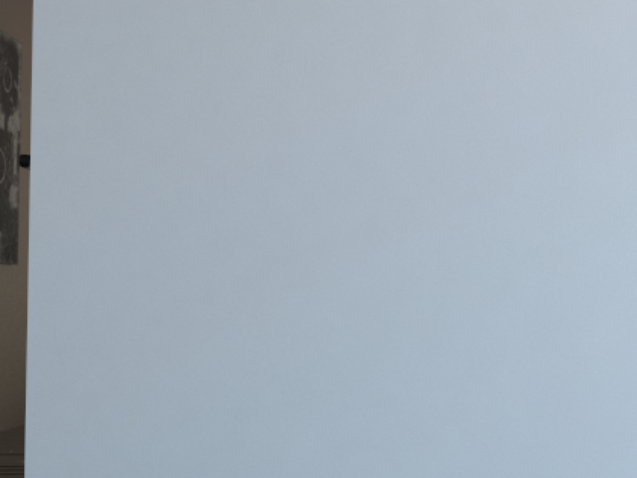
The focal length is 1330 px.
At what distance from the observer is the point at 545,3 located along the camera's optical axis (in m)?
2.28

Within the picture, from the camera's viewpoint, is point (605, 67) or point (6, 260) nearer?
point (605, 67)

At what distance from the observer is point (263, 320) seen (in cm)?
229

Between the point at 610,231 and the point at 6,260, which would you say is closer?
the point at 610,231

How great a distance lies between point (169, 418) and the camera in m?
2.30

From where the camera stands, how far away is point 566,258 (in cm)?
226

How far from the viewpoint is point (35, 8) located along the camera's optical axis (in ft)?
7.72

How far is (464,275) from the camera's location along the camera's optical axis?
227 cm

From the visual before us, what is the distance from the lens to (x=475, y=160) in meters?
2.28

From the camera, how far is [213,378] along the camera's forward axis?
2.30m

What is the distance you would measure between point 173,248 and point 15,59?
201 inches

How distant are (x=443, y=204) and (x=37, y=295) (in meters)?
0.71

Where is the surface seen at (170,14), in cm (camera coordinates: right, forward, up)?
(-25, 233, 38)

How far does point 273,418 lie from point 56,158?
22.7 inches

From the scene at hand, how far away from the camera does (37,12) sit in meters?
2.35

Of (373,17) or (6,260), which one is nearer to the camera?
(373,17)

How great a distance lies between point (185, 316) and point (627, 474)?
0.80 m

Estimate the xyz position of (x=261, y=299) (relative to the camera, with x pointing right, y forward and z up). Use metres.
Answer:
(-0.09, 2.30, -0.10)

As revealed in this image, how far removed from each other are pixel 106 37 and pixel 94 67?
2.2 inches

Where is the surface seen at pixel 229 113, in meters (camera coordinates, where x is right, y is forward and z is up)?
(-0.15, 2.32, 0.22)

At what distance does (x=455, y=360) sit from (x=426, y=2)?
62cm
